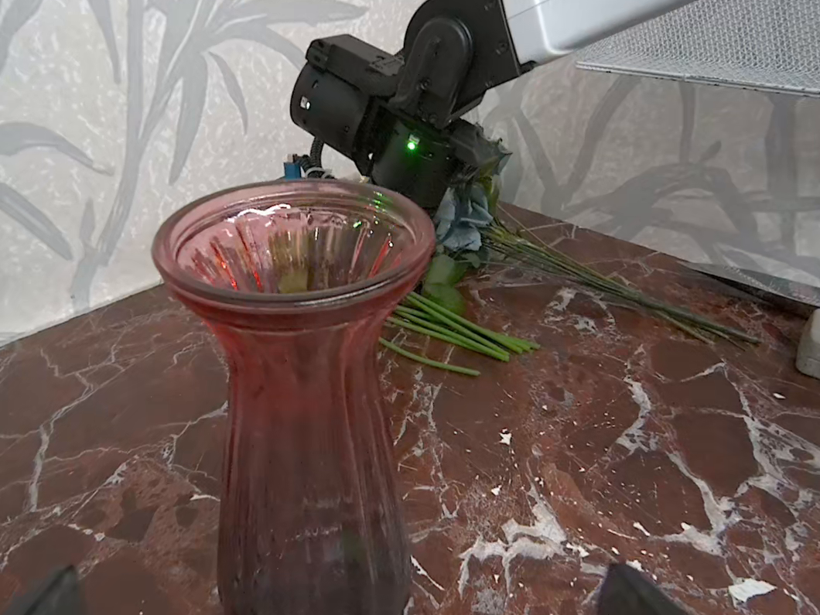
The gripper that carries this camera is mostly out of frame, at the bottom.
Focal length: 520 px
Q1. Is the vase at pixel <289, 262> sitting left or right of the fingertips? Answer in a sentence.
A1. In this image, the vase at pixel <289, 262> sits on the gripper's left.

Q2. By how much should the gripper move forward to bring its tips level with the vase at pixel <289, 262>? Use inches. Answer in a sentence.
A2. To be level with the vase at pixel <289, 262>, the gripper must still advance 5.7 inches.

